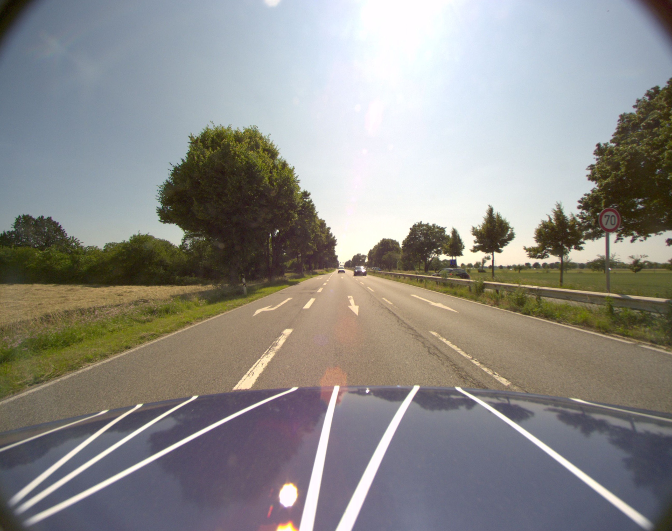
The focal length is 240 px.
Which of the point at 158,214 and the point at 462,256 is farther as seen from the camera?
the point at 462,256

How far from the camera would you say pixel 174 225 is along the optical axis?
17.0 meters

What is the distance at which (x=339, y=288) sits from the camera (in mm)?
18083

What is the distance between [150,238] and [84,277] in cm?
1199

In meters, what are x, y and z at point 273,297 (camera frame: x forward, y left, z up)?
(13.93, 3.76, -1.73)

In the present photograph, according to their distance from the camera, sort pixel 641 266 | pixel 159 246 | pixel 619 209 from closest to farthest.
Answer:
1. pixel 619 209
2. pixel 159 246
3. pixel 641 266

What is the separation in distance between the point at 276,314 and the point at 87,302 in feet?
68.4

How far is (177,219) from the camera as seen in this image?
51.4ft

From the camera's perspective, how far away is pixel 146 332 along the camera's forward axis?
20.2 ft

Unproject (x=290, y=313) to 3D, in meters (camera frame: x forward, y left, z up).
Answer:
(8.85, 1.76, -1.69)

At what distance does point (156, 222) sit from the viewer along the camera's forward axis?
1617 centimetres

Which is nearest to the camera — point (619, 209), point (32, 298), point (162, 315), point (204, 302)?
point (162, 315)

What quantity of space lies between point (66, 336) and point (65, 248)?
63.8 metres

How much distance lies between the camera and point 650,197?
14.3 meters

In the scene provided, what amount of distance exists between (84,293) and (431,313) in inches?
1425

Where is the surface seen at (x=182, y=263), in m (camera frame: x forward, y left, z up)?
(42.92, 28.18, 0.85)

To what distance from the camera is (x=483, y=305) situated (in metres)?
9.02

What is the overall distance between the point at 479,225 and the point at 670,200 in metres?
20.3

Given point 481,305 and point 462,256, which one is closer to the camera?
point 481,305

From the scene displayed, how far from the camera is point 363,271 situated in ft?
131

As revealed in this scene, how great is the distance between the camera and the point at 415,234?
171ft

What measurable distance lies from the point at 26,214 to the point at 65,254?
943 inches

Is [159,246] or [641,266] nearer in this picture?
[159,246]
